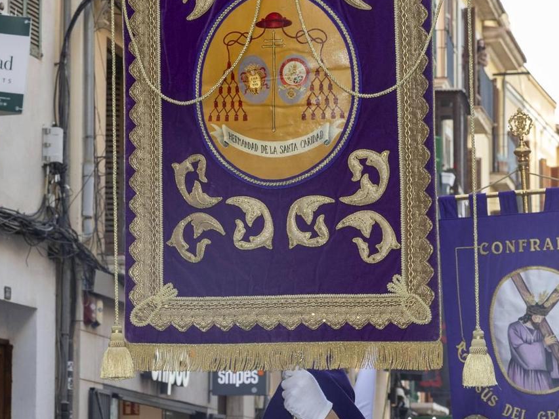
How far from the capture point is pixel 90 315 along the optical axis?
1935cm

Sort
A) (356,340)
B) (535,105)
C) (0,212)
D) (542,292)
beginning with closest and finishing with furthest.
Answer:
(356,340) → (542,292) → (0,212) → (535,105)

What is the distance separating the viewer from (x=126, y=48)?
6.67 meters

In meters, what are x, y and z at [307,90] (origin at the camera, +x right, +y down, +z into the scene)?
(0.10, -0.41, 6.49)

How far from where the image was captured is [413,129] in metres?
6.43

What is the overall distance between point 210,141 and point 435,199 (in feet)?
2.66

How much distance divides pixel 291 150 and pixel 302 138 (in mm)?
55

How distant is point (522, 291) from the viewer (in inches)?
464

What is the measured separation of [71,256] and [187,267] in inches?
490

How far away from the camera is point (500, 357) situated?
11676mm

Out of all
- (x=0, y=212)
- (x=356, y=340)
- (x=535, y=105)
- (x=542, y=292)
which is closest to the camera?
(x=356, y=340)

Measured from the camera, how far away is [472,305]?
11.8 metres

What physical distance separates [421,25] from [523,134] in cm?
779

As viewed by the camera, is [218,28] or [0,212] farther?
[0,212]

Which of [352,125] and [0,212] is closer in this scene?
[352,125]

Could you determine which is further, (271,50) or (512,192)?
(512,192)

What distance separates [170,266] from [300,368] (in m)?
0.60

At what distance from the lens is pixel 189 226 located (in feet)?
21.2

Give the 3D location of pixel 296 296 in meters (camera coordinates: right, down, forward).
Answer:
(0.06, 0.29, 6.31)

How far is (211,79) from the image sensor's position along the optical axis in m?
6.57

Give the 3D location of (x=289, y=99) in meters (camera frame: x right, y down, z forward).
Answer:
(0.04, -0.38, 6.50)

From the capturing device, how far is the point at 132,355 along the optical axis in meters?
6.32

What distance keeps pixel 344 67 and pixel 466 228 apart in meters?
5.55
